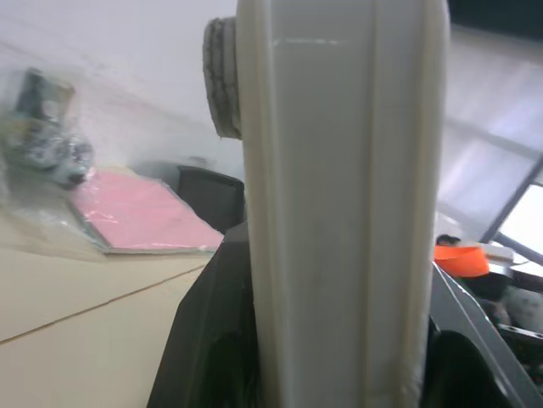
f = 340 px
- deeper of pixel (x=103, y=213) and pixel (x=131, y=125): pixel (x=131, y=125)
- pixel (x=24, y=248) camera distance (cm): 45
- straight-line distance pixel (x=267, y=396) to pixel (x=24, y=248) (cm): 51
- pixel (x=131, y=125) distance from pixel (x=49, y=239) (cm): 42
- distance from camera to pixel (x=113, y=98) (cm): 77
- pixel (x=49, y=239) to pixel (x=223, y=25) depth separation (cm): 43
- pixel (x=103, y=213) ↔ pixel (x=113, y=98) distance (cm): 32
